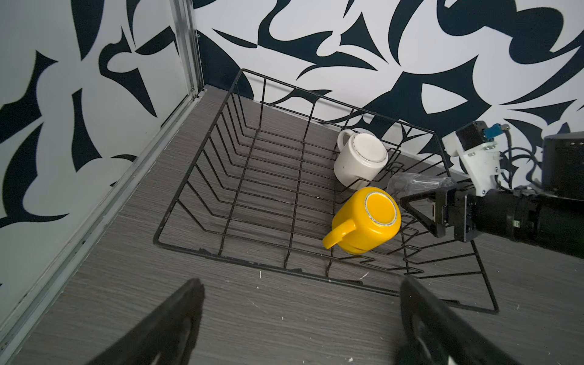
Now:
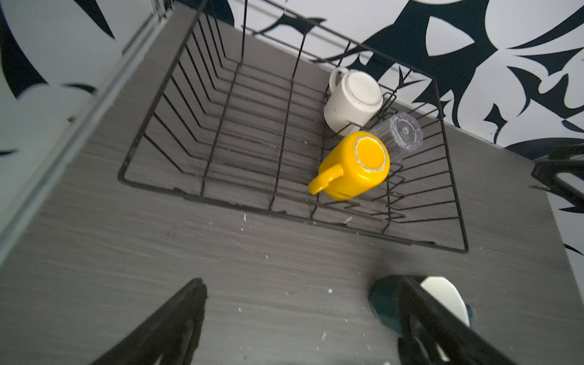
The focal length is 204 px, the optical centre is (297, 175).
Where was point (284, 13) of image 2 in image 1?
[295, 88]
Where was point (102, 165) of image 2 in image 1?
[135, 225]
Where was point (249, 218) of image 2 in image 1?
[264, 275]
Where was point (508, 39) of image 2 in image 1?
[499, 96]
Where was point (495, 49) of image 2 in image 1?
[489, 105]
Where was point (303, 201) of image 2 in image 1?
[318, 256]
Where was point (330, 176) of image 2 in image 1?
[343, 231]
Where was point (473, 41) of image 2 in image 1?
[466, 100]
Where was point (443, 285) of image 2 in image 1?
hidden
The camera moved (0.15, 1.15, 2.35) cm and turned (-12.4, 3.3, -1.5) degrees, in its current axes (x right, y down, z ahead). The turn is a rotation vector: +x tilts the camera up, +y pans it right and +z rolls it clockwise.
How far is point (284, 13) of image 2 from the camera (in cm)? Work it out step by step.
Match in image 1: (295, 88)
Lens distortion: small, but non-square pixels can throw off triangulation
Estimated depth ≈ 43.8 cm
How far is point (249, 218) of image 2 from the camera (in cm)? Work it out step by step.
Match in image 1: (264, 275)
Lens distortion: small, but non-square pixels can throw off triangulation
Estimated depth ≈ 31.8 cm
